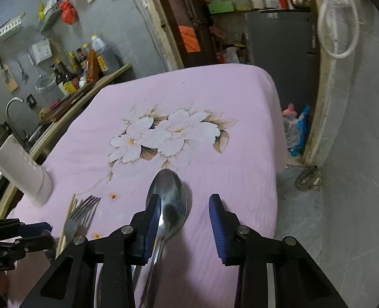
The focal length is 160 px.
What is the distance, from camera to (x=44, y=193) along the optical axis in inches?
7.83

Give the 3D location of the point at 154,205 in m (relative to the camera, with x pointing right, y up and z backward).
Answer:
(-0.023, -0.035, -0.104)

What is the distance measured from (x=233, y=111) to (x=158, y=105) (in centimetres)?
14.1

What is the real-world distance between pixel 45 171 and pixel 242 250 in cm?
35.2

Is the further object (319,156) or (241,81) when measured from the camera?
(319,156)

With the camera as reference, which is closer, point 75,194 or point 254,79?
point 75,194

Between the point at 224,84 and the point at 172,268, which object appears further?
the point at 224,84

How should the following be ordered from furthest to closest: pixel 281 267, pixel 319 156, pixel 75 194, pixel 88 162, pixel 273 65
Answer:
pixel 273 65 → pixel 319 156 → pixel 88 162 → pixel 75 194 → pixel 281 267

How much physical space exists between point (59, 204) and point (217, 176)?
23.0 centimetres

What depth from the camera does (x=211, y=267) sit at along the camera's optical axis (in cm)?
9.4

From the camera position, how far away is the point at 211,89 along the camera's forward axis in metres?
0.26

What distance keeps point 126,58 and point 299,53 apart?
1.00 m

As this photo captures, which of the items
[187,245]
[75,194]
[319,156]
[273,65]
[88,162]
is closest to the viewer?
[187,245]

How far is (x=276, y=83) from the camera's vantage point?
2.944ft

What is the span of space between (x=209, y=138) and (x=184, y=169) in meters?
0.05

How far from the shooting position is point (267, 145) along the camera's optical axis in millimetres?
157

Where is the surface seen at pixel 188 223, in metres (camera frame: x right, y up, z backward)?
(0.000, -0.055, -0.122)

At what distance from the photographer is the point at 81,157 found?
0.24 metres

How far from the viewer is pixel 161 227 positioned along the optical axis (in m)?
0.12

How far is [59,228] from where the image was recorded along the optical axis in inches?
5.84

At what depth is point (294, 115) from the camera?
0.92 meters

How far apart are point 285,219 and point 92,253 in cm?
89.9

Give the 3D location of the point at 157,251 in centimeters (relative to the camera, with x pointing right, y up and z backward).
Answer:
(-2.4, -7.6, -11.0)
